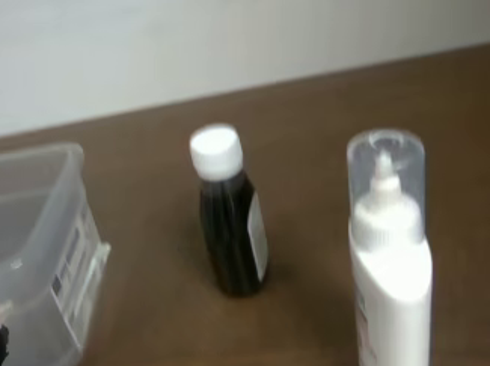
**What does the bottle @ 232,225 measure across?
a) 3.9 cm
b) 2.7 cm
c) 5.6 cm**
a) 3.9 cm

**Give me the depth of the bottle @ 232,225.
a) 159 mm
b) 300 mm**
b) 300 mm

